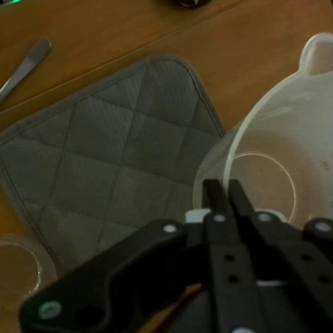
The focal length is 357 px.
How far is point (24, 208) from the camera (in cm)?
32.1
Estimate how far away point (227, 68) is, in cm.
35.9
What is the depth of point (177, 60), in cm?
34.2
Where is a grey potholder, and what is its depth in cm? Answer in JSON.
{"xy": [103, 148], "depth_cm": 33.2}
